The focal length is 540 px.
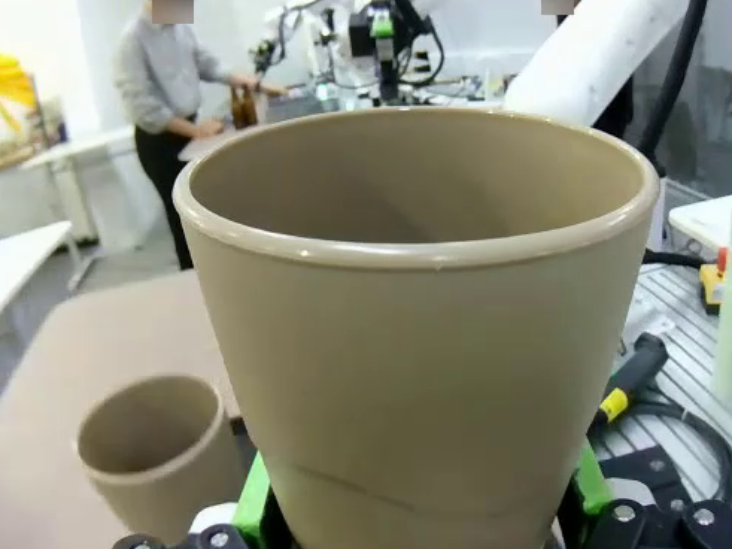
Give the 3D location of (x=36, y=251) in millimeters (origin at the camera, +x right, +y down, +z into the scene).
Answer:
(-801, -53, 1157)

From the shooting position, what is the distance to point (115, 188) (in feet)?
11.541

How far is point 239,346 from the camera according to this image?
7.6 centimetres

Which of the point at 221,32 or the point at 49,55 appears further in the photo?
the point at 221,32

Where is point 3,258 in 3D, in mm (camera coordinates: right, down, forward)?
(-906, -35, 1153)

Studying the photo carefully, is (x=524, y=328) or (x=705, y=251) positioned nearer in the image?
(x=524, y=328)

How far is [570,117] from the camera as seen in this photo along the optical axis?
0.580 m

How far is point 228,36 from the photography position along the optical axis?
14.586ft

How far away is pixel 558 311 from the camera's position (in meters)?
0.063

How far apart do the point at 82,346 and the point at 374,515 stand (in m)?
0.713

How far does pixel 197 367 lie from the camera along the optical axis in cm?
59.6

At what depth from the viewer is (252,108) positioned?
2.254m

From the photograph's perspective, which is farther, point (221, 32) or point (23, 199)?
point (221, 32)

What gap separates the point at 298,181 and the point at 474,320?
67mm

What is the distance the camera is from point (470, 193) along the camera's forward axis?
0.124 metres

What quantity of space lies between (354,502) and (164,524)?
20.7cm

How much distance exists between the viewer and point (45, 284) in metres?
3.349

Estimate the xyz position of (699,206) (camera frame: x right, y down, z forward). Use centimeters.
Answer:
(67.9, -13.7, 96.0)

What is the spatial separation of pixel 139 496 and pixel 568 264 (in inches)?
9.37

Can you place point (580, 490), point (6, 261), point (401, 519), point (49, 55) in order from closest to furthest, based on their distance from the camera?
point (401, 519) → point (580, 490) → point (6, 261) → point (49, 55)

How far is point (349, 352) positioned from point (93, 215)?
4.074 m

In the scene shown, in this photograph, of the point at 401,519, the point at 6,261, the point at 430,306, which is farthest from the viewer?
the point at 6,261

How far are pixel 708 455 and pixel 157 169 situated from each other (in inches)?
84.07
